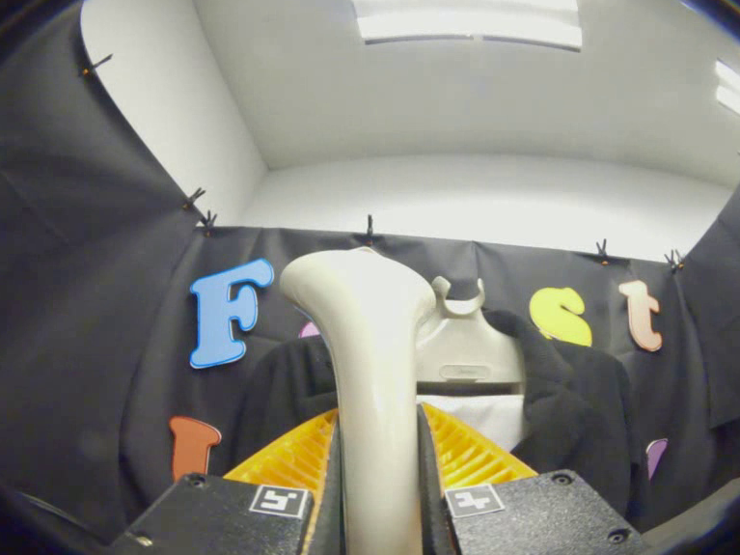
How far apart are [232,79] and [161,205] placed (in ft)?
4.092

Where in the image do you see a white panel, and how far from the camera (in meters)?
(487, 417), 0.213 meters

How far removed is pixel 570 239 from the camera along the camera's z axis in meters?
1.226

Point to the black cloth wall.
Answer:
(48, 295)

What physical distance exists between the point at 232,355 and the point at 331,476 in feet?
2.181

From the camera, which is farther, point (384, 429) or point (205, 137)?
point (205, 137)

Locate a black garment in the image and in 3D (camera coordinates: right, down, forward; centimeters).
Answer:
(581, 402), at (17.7, 12.2, 19.6)

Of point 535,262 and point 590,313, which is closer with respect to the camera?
point 590,313

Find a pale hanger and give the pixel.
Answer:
(469, 344)

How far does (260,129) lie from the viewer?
1735 millimetres

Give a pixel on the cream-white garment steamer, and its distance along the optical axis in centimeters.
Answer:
(370,354), 12.3 centimeters

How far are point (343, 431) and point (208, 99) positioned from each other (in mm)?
1843

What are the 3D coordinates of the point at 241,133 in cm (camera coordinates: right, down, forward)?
(-83.0, -105.0, 166.1)

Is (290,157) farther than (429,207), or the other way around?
(290,157)

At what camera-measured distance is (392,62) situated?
1234 millimetres

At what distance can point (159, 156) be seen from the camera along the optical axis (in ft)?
3.403

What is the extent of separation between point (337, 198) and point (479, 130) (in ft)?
3.247

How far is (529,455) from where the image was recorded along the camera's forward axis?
169 mm

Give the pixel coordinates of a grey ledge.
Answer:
(713, 504)

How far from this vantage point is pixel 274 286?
0.819 m

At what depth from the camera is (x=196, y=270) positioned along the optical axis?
83.1 cm

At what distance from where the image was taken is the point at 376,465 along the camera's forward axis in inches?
3.75

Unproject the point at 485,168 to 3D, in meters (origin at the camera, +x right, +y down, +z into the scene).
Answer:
(0.694, -0.765, 1.690)
